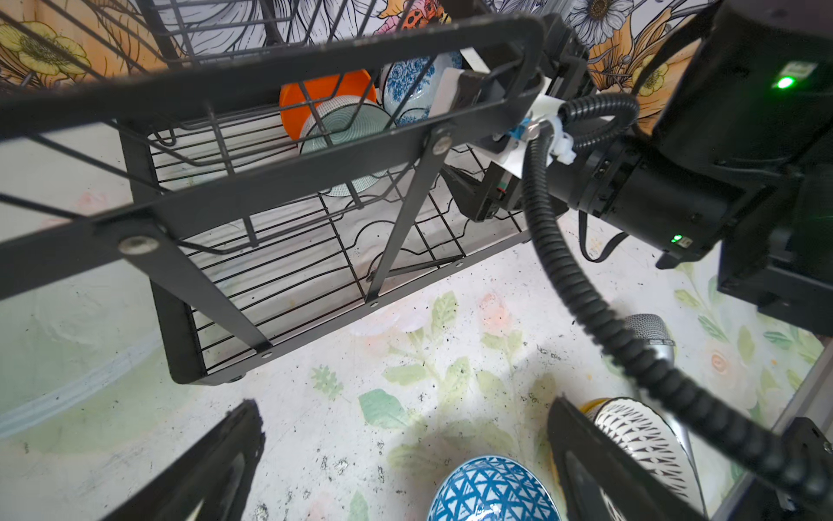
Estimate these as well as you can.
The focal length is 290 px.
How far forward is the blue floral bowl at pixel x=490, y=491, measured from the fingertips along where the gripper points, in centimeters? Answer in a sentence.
The along-axis distance from the fingertips to the blue floral bowl at pixel x=490, y=491 works out to 8.6 centimeters.
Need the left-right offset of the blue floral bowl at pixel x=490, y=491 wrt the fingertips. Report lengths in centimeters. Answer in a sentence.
For the fingers to line up with the blue floral bowl at pixel x=490, y=491, the hand should shift 8.0 centimeters to the right.
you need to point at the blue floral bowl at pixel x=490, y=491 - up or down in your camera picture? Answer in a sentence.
In the camera picture, the vertical way to aim at the blue floral bowl at pixel x=490, y=491 is down.
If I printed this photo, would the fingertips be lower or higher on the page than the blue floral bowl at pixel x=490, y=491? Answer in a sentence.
The fingertips are higher in the photo.
